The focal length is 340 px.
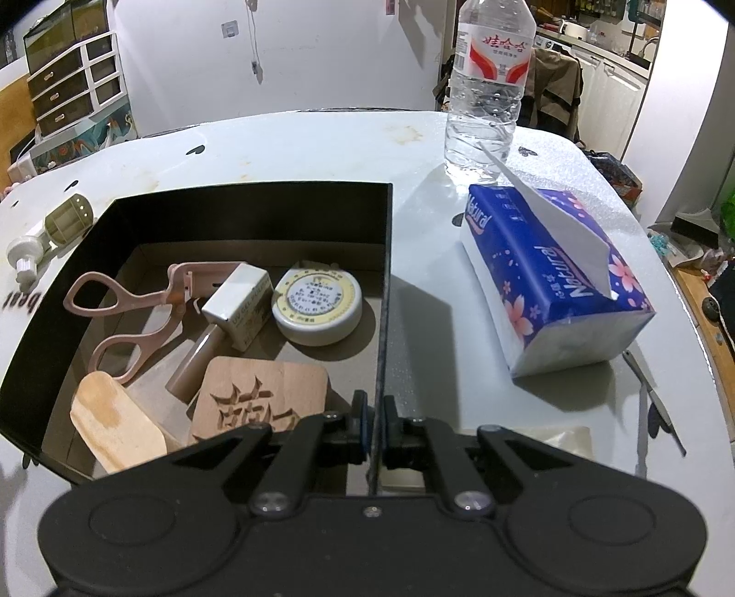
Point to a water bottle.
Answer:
(487, 92)

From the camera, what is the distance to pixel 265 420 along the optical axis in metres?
0.144

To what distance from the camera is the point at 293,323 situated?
0.580 feet

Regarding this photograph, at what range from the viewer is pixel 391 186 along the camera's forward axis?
17.1 centimetres

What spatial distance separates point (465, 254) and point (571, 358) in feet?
0.357

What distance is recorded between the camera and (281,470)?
0.212 ft

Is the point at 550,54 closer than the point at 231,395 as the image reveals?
No

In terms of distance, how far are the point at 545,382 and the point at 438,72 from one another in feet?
3.423

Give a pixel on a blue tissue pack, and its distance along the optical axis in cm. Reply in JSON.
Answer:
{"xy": [556, 280], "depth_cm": 14.8}

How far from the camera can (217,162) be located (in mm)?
333

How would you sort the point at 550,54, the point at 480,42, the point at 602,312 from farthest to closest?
the point at 550,54 > the point at 480,42 > the point at 602,312

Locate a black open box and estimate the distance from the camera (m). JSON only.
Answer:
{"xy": [257, 216], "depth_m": 0.194}

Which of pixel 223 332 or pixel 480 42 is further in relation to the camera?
pixel 480 42

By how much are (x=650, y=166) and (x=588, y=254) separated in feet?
5.356

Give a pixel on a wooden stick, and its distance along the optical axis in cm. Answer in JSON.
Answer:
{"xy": [115, 423], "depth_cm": 13.0}

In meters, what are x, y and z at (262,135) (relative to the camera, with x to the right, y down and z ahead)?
(-0.139, -0.229, 0.368)

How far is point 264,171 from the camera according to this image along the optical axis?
31.2 centimetres

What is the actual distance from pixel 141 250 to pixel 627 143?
192.8 cm

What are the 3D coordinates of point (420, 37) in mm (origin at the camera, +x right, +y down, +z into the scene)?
(135, -831, 752)

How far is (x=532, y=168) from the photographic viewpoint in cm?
32.7

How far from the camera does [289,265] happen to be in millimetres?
220

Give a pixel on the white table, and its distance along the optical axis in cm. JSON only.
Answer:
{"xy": [299, 152], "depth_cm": 33.6}

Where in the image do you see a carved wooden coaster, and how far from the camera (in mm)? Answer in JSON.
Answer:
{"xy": [262, 395], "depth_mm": 153}
